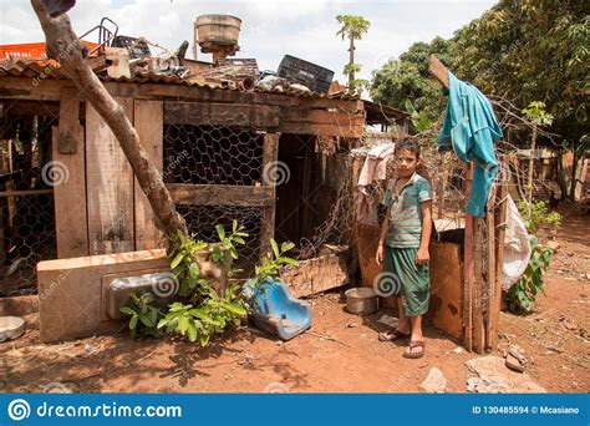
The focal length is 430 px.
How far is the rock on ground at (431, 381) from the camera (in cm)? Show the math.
Endpoints: (419, 385), (446, 385)
Actual size ≈ 20.8 cm
Apparent size = 446 - 419 = 27 px
Distance = focal length · actual size / apparent size = 430 · 20.8 / 27 = 331.3 cm
